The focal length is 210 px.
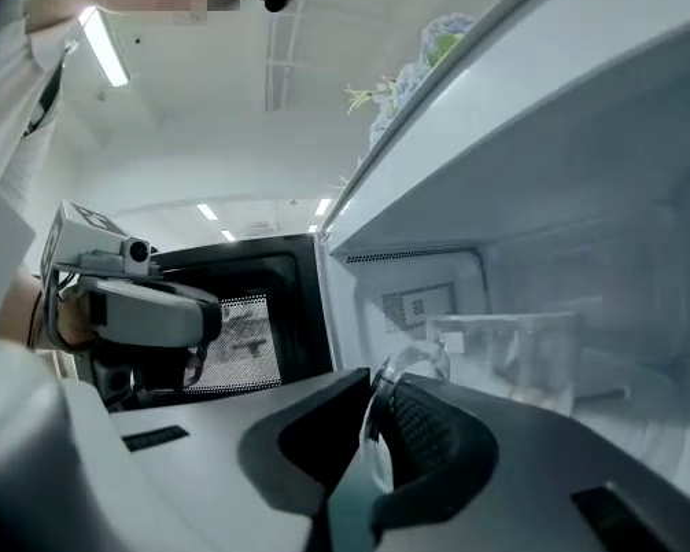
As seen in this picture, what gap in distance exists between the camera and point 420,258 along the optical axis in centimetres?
25.6

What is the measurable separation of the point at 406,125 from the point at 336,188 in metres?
2.749

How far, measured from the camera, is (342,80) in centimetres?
206.8

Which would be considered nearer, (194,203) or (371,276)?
(371,276)

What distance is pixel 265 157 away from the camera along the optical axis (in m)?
2.344

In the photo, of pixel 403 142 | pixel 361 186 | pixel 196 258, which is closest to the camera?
pixel 403 142

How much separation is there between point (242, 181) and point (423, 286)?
8.872ft

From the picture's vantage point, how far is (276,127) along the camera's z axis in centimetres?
233.0

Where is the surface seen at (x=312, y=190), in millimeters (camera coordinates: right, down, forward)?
(-436, -1075, 2520)

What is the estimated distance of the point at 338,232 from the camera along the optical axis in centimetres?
17.7

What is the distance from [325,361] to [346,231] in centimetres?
15.7

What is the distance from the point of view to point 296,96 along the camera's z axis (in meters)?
2.241

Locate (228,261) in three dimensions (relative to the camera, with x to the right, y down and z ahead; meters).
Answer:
(-0.122, -0.014, 0.208)

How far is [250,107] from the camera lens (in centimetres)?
222.5

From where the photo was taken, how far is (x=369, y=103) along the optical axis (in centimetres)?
255.7

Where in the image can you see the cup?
(527,357)

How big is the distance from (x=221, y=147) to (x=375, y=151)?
9.974ft

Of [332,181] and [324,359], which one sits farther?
[332,181]
